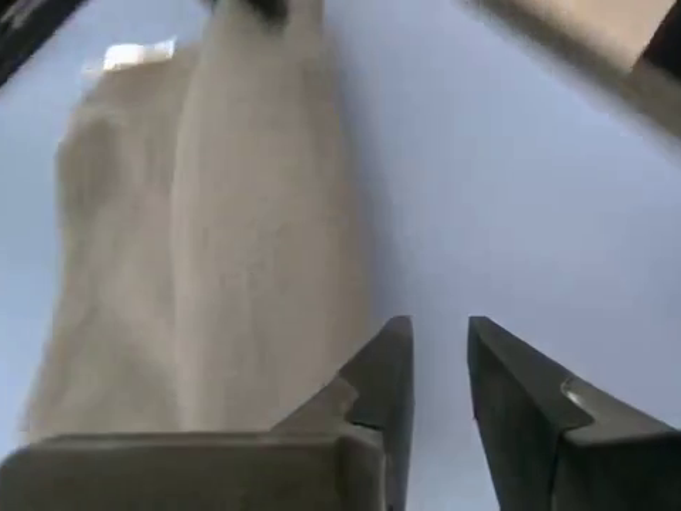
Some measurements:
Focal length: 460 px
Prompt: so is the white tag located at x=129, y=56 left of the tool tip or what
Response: yes

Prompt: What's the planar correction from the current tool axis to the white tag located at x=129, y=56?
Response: left: 0.169 meters; up: 0.077 meters

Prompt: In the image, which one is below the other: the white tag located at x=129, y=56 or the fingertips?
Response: the fingertips

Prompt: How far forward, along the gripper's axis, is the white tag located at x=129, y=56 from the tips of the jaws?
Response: roughly 0.197 meters

